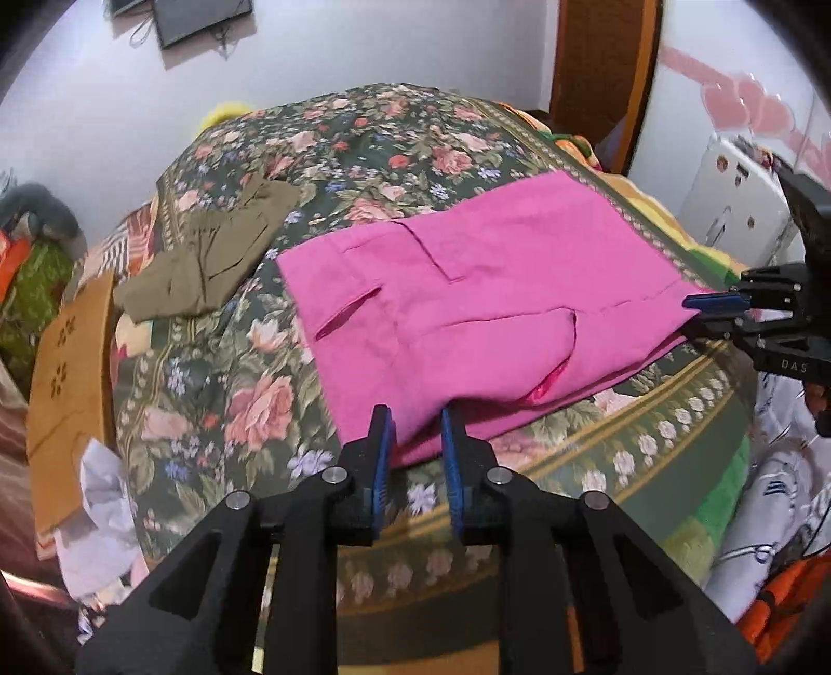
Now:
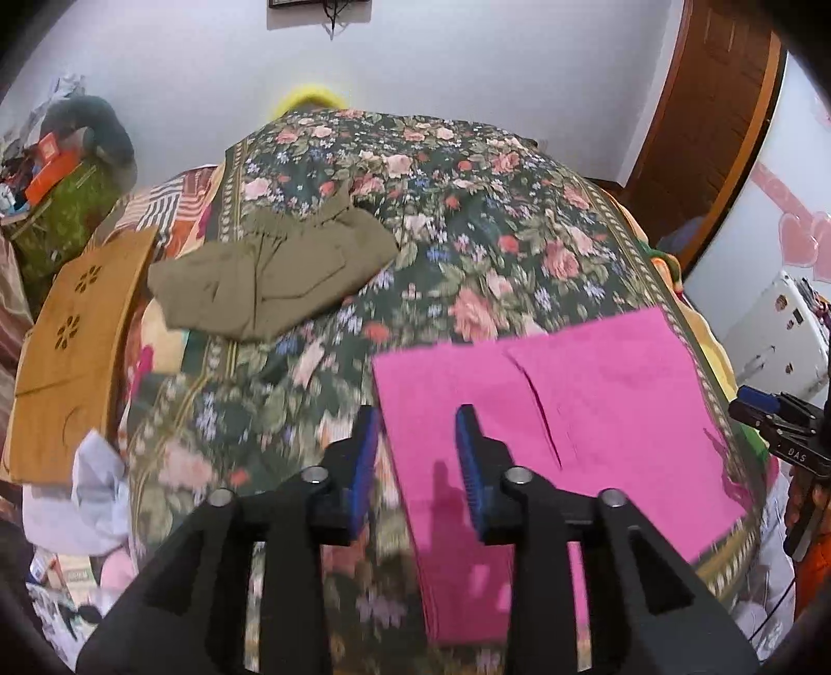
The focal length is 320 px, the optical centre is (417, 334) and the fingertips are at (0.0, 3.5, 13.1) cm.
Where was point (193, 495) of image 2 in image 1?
[170, 441]
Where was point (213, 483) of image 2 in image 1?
[188, 432]
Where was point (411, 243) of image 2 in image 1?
[310, 184]
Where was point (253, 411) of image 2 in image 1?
[212, 359]
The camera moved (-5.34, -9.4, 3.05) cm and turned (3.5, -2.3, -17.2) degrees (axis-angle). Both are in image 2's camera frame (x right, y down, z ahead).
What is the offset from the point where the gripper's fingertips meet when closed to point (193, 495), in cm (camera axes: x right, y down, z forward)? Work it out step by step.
In image 1: (170, 441)
Lens distortion: too large to triangulate
Depth ≈ 19.5 cm
Right of the camera ≈ -19.0 cm
Down from the camera ≈ 13.7 cm
Offset = (right, down, depth) − fingertips = (-19.0, 13.7, 19.5) − (0.0, 3.5, 13.1) = (-19.0, 10.2, 6.4) cm
Between the fingers? no
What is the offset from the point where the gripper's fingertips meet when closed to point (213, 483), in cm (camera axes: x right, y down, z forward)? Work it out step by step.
In image 1: (188, 432)
Lens distortion: too large to triangulate
Depth ≈ 22.3 cm
Right of the camera ≈ -18.6 cm
Down from the camera ≈ 13.5 cm
Offset = (right, down, depth) − fingertips = (-18.6, 13.5, 22.3) − (0.0, 3.5, 13.1) = (-18.6, 10.0, 9.2) cm
Between the fingers? no
